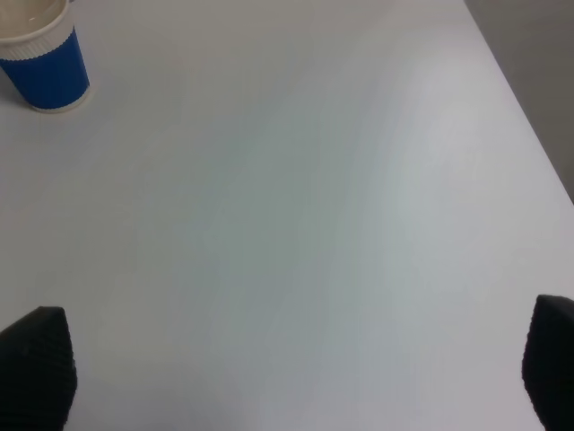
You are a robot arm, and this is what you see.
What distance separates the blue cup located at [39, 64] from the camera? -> The depth is 16.9 in.
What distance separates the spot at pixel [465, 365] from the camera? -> The depth is 12.9 in.
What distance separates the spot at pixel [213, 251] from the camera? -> The depth is 15.0 in.
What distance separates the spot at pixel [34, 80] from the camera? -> The depth is 17.3 in.
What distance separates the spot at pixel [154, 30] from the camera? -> The depth is 21.4 in.
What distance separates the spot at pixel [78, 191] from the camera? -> The depth is 16.5 in.
